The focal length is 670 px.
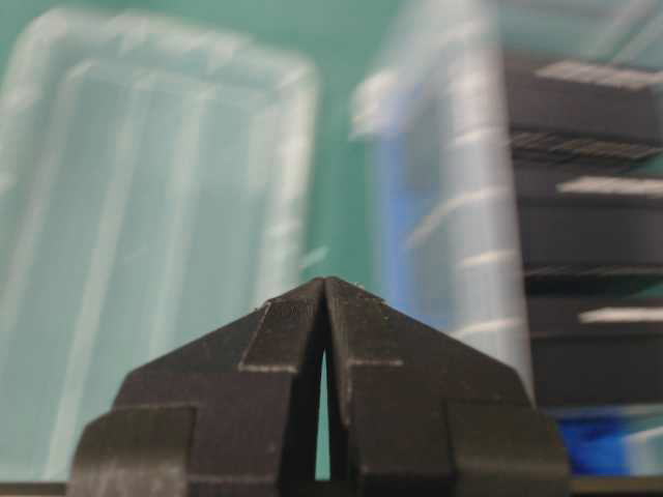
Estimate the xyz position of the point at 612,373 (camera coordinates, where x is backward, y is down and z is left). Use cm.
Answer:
(-35.1, 6.0, -14.9)

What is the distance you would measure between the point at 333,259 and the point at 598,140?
0.180 meters

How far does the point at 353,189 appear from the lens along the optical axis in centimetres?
47.6

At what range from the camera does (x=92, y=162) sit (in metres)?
0.437

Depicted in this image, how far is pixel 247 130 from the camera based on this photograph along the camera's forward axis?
18.66 inches

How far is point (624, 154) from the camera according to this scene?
1.343ft

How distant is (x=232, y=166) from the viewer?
0.462m

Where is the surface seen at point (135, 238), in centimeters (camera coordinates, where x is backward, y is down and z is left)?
(-42.6, -1.2, 12.2)

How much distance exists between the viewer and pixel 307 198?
1.528 ft

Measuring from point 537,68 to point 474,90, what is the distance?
0.084 metres

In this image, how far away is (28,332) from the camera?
391 mm

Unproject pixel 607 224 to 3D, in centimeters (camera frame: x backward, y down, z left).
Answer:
(-37.0, -1.8, -15.4)

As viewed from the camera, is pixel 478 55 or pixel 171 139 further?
pixel 171 139

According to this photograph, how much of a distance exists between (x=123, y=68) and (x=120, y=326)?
0.184 m

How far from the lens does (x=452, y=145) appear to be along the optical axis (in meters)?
0.352

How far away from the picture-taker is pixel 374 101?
497 millimetres

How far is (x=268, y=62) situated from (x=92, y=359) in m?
0.248

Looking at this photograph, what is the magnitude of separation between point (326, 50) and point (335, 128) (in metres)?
0.069

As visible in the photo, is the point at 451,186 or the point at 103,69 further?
the point at 103,69

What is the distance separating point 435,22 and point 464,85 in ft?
0.246
